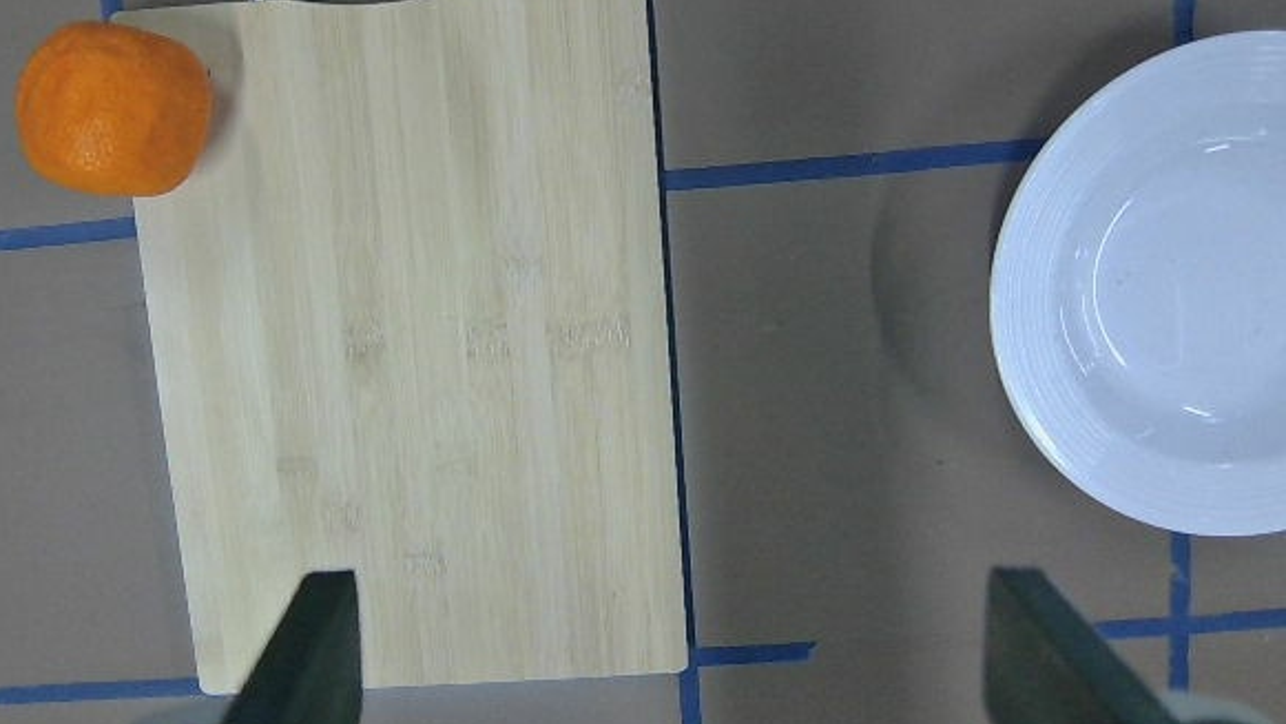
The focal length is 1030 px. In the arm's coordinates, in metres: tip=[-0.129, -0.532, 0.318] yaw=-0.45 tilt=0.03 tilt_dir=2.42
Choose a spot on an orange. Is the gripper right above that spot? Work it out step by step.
Orange: pixel (113, 96)
Where the gripper would land: (635, 279)
Gap right in the image ≈ -0.202 m
Gap up in the image ≈ 0.087 m
Image right, in the arm's axes = (cos(yaw), sin(yaw)) = (cos(-0.45), sin(-0.45)) = (0.900, -0.435)
Image up, in the arm's axes = (-sin(yaw), cos(yaw)) = (0.435, 0.900)
Move = gap right × image right + gap up × image up = -0.202 × (0.900, -0.435) + 0.087 × (0.435, 0.900) = (-0.144, 0.166) m
Goal = tip + move = (-0.129, -0.532) + (-0.144, 0.166) = (-0.273, -0.366) m
Distance to move = √((-0.144)² + 0.166²) = 0.220 m
Lined up (within 0.02 m)? 0.220 ≥ 0.02, so no
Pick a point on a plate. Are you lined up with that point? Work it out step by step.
Plate: pixel (1141, 251)
Where the gripper would land: (635, 279)
Gap right in the image ≈ 0.231 m
Gap up in the image ≈ 0.009 m
Image right, in the arm's axes = (cos(yaw), sin(yaw)) = (cos(-0.45), sin(-0.45)) = (0.900, -0.435)
Image up, in the arm's axes = (-sin(yaw), cos(yaw)) = (0.435, 0.900)
Move = gap right × image right + gap up × image up = 0.231 × (0.900, -0.435) + 0.009 × (0.435, 0.900) = (0.212, -0.092) m
Goal = tip + move = (-0.129, -0.532) + (0.212, -0.092) = (0.083, -0.624) m
Distance to move = √(0.212² + (-0.092)²) = 0.231 m
Lined up (within 0.02 m)? 0.231 ≥ 0.02, so no
